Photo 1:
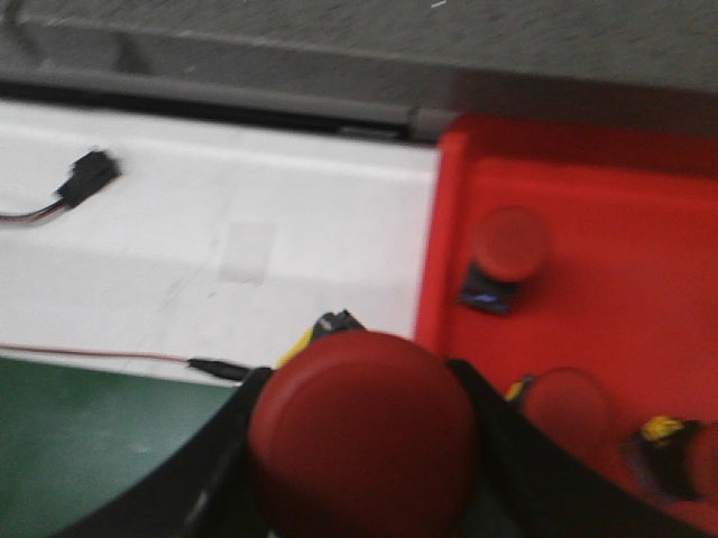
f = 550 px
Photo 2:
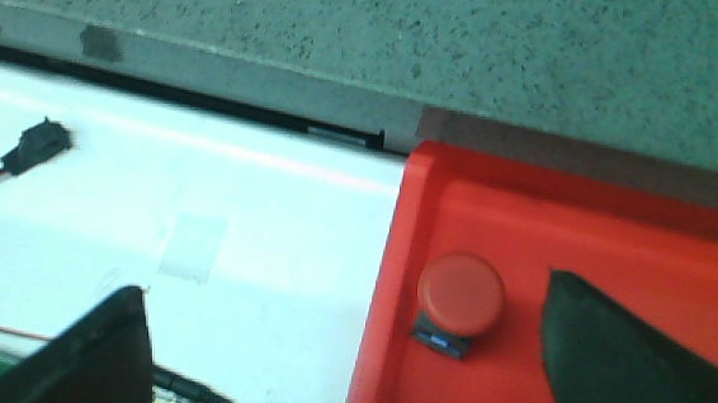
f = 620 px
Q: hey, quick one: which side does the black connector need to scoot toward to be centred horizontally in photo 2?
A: right
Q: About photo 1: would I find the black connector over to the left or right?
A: left
